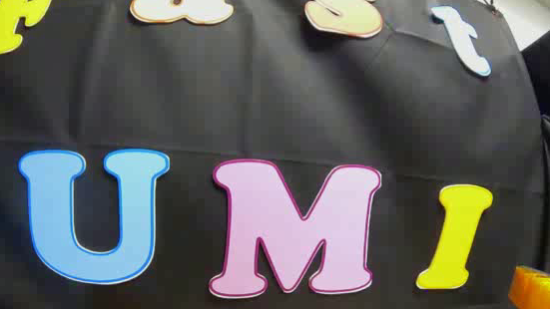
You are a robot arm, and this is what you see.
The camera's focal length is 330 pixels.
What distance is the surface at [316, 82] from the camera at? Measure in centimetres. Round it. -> I'd estimate 68 centimetres.
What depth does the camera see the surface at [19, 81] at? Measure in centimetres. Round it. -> Maybe 55 centimetres.
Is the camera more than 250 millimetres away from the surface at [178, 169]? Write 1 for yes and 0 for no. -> 1
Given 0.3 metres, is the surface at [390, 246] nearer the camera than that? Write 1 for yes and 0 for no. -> 0
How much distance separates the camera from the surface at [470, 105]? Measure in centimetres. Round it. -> The surface at [470, 105] sits about 73 centimetres away.
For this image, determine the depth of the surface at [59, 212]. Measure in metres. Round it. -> It's 0.52 metres away.
